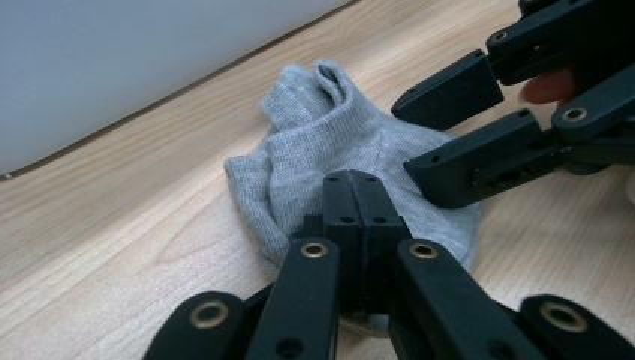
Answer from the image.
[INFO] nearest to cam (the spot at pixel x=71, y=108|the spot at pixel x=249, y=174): the spot at pixel x=249, y=174
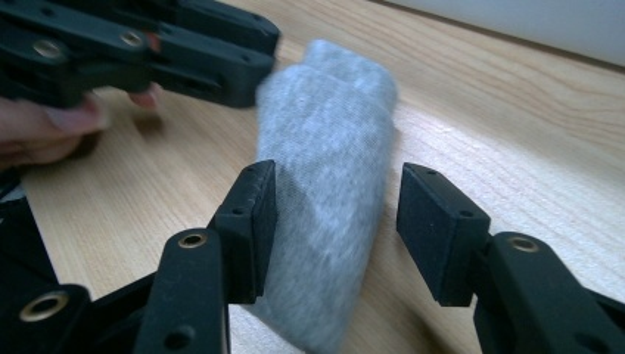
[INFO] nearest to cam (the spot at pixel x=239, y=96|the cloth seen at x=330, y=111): the cloth seen at x=330, y=111
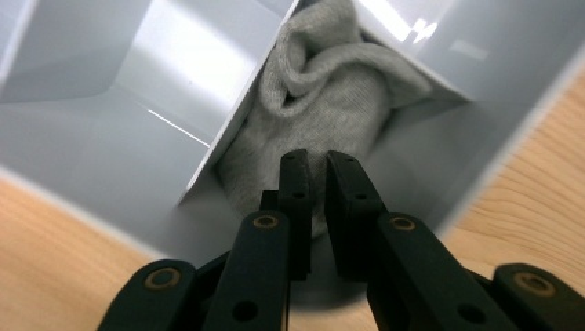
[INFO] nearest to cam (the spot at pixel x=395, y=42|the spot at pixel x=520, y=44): the spot at pixel x=520, y=44
